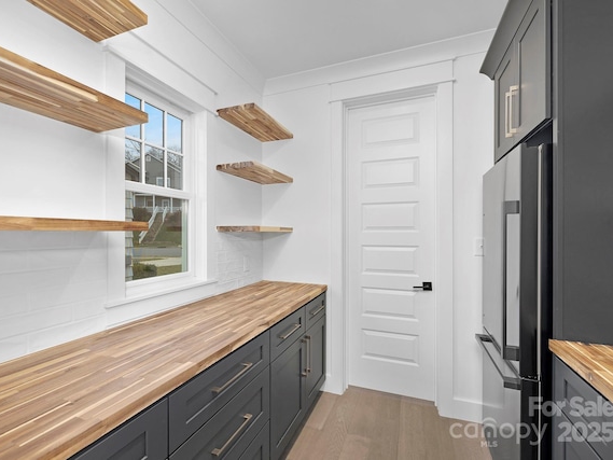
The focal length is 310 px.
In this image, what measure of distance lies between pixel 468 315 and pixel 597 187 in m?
1.38

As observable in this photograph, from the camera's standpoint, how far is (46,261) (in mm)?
1199

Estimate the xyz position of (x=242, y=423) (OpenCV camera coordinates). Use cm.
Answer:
(-28, 85, 137)

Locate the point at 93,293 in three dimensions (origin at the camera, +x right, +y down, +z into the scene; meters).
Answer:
(-0.95, 0.28, 1.37)

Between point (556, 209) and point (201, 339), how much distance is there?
1512mm

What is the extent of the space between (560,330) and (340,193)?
67.9 inches

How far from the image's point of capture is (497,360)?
1.67 m

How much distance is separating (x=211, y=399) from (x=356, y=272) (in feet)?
5.91

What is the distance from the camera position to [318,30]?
222 cm

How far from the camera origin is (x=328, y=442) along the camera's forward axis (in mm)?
2030

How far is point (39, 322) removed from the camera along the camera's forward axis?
1171 millimetres

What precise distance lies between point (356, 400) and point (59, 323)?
2149 mm

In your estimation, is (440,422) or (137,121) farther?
(440,422)

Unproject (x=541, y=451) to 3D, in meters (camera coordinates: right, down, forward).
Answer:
(0.96, 0.91, 1.33)

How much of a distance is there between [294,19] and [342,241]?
1.65 meters

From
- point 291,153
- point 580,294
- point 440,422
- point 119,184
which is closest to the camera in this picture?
point 580,294

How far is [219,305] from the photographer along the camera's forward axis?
1944 mm

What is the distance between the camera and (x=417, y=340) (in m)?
2.60

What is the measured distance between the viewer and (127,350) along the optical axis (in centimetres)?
120

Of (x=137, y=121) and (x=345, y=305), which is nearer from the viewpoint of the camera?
(x=137, y=121)

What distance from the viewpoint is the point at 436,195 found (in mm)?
2465

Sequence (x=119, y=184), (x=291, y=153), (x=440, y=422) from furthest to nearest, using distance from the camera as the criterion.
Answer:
1. (x=291, y=153)
2. (x=440, y=422)
3. (x=119, y=184)

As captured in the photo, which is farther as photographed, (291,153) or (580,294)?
(291,153)
